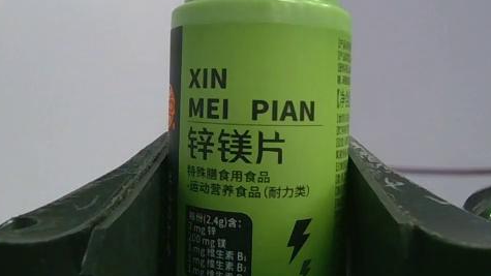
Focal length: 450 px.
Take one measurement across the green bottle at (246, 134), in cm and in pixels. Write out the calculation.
True size ≈ 4.4 cm
Edges: (168, 132), (347, 137)
Apparent size = √((347 − 168)² + (137 − 132)²) = 179 px
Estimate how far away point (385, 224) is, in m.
0.09
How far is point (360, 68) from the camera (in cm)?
95.5
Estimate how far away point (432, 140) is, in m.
0.87
